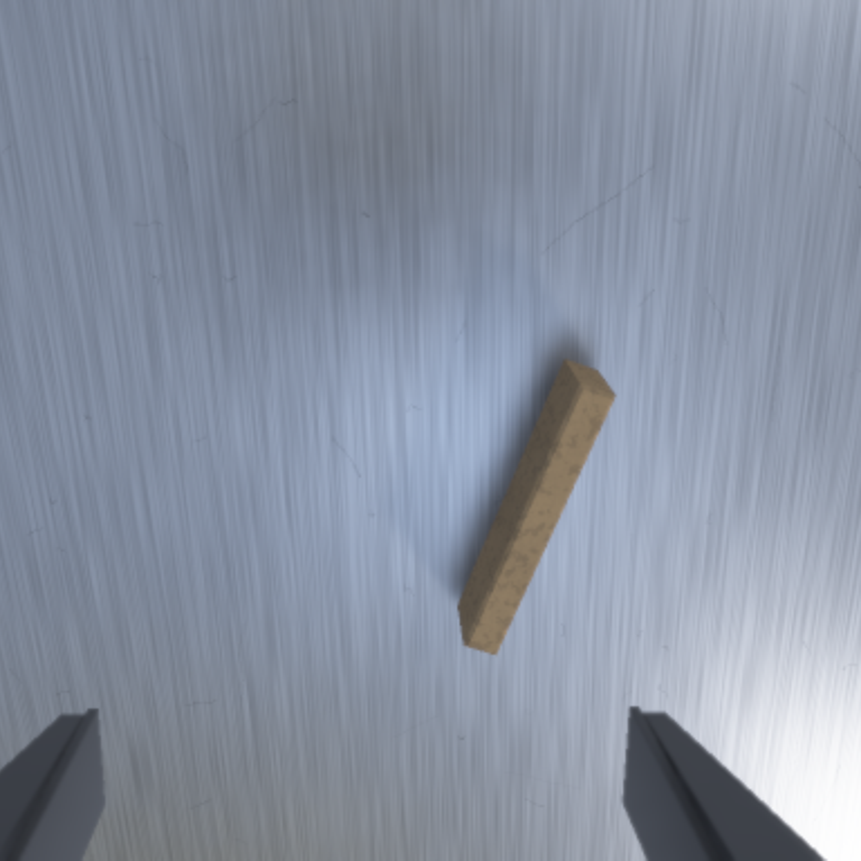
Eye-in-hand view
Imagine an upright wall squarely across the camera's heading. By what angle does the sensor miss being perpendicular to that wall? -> 21 deg
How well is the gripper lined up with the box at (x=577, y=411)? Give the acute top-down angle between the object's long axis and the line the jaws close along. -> 71 deg
